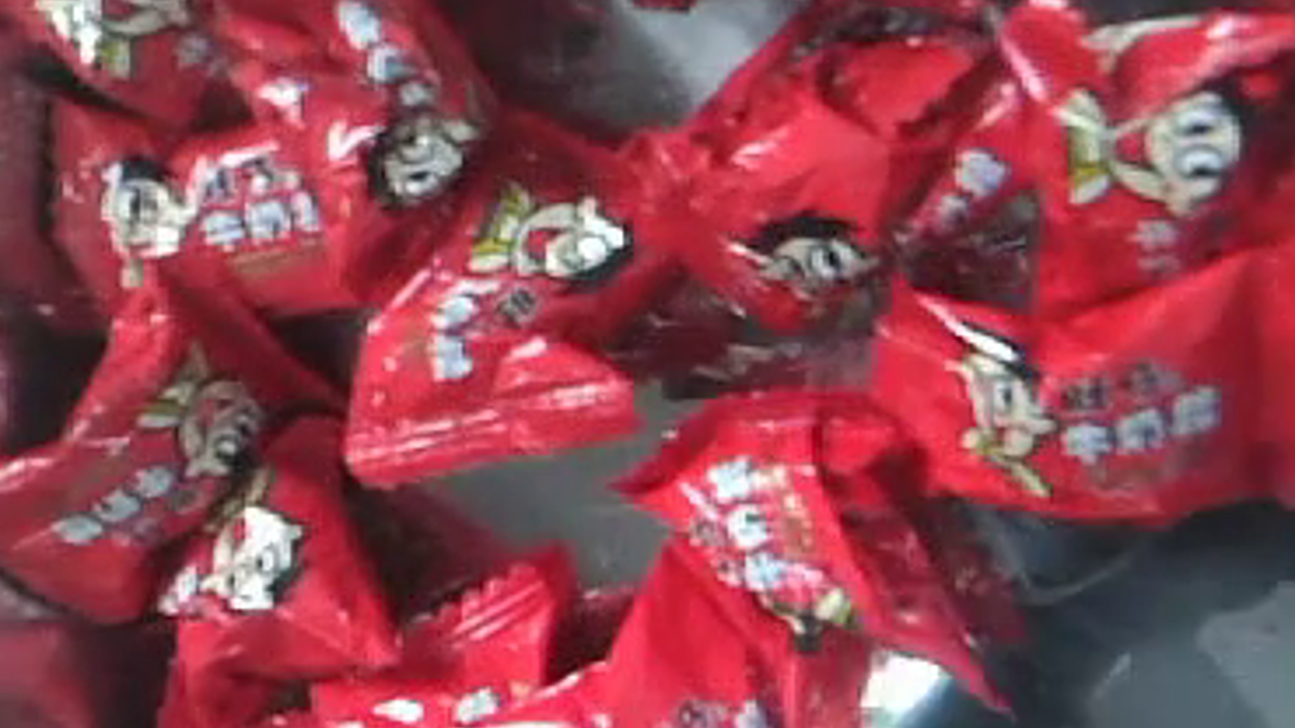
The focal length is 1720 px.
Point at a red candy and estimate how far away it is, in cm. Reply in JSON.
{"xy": [82, 519], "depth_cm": 17.4}
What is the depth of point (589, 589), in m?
0.19
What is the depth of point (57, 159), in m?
0.18
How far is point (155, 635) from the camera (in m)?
0.19
